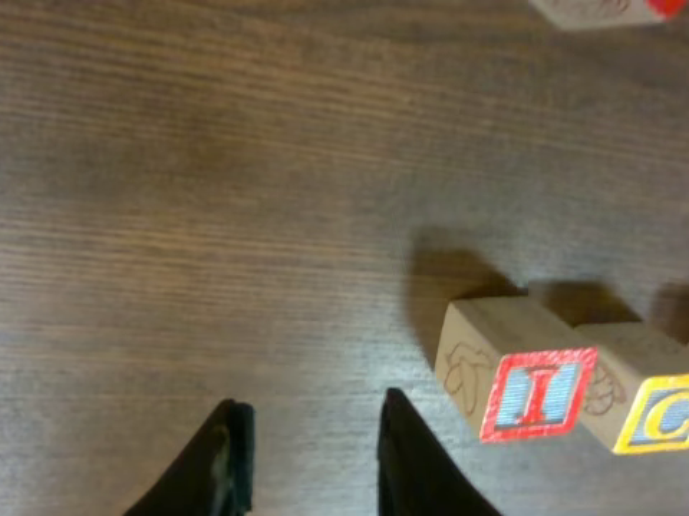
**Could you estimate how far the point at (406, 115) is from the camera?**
Roughly 12.6 cm from the viewpoint.

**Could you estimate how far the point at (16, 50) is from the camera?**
Roughly 9.7 cm from the viewpoint.

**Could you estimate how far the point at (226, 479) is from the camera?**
Roughly 6.6 cm from the viewpoint.

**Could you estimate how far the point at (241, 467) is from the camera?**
Roughly 7.9 cm from the viewpoint.

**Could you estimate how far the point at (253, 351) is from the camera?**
Roughly 14.2 cm from the viewpoint.

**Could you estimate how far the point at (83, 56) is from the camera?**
Roughly 10.1 cm from the viewpoint.

